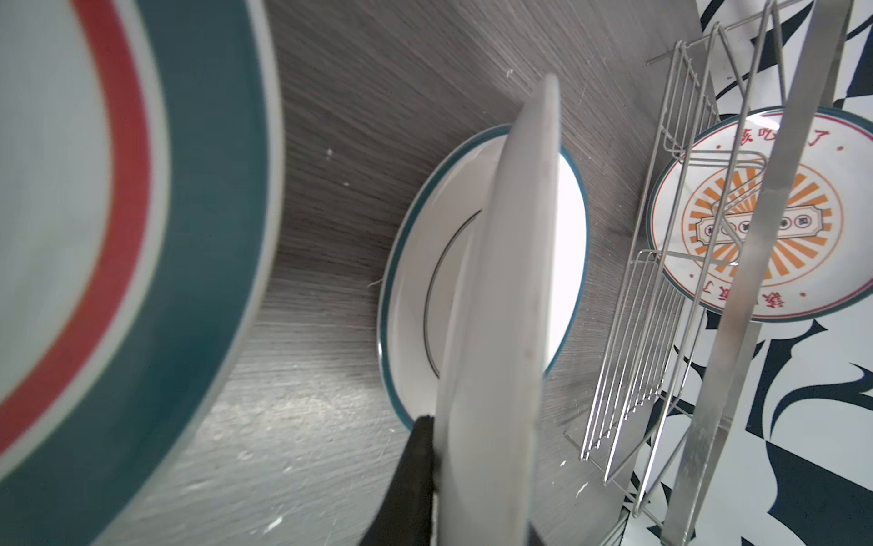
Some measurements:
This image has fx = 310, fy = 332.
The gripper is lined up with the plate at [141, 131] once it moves 6.0 cm to the left and 8.2 cm up.
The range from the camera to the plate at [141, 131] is 6.0 cm.
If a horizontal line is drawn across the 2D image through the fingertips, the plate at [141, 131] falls above it.
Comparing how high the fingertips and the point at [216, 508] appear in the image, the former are higher.
